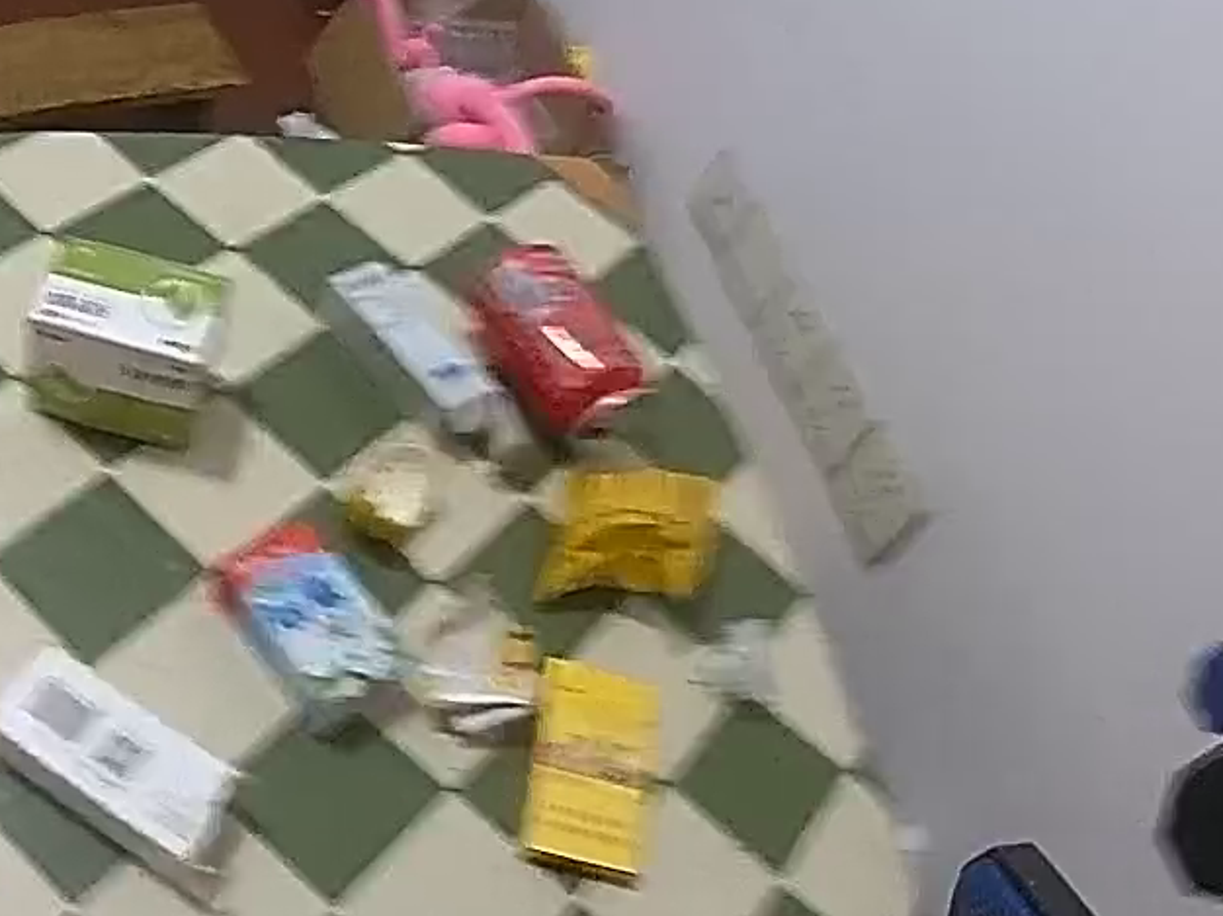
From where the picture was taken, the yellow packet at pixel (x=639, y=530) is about 59.7 cm away.
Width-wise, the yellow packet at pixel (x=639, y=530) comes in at 8.4 cm.
